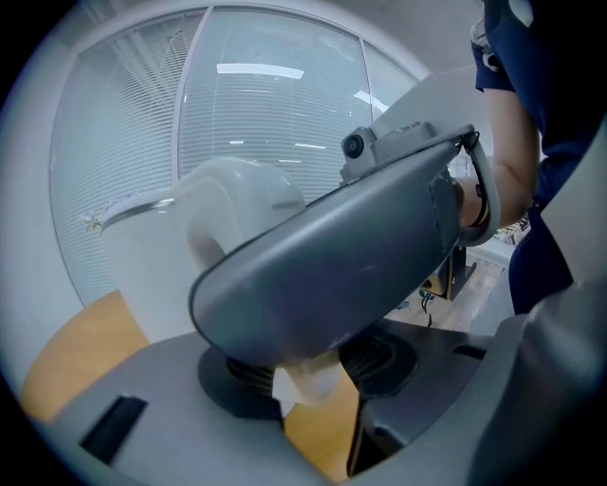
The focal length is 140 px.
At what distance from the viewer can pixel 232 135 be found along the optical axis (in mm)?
513

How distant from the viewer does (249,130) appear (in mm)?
534

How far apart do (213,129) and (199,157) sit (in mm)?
142

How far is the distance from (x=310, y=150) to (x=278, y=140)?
0.17 meters

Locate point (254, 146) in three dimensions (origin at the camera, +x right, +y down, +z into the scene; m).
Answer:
(-0.228, -0.439, 0.563)

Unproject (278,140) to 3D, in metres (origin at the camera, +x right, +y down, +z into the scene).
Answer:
(-0.125, -0.490, 0.592)

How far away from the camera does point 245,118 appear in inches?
20.00

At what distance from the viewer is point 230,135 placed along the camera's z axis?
1.674 ft

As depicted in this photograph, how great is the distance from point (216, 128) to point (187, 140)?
0.14 metres

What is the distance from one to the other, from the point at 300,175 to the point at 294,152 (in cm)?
11.7

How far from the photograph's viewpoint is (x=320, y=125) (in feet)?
2.09

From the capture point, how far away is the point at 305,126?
61.5 cm

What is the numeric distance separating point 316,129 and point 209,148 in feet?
1.75

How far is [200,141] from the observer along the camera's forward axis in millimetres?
468

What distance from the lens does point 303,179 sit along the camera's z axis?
2.251 feet

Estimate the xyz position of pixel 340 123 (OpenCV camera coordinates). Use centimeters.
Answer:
(20.3, -68.1, 66.9)

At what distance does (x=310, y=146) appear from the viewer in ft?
2.14
